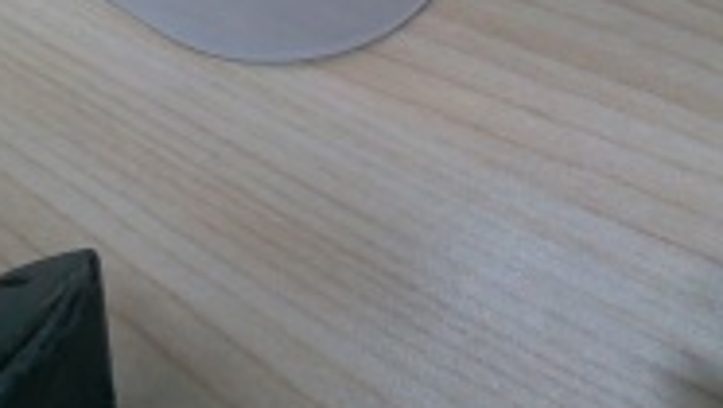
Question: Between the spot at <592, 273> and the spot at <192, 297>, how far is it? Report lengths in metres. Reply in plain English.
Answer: distance from the spot at <192, 297> to the spot at <592, 273> is roughly 0.054 m

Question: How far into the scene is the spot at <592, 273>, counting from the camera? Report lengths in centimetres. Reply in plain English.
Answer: The spot at <592, 273> is at a depth of 11.4 cm.

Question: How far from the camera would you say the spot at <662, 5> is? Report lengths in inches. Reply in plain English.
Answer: From where the picture was taken, the spot at <662, 5> is about 5.4 in away.

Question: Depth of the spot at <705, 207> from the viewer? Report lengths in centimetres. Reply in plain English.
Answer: From the viewpoint of this photo, the spot at <705, 207> is 11.9 cm away.

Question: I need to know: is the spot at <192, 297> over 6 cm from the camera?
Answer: yes

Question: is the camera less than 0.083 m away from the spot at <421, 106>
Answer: no

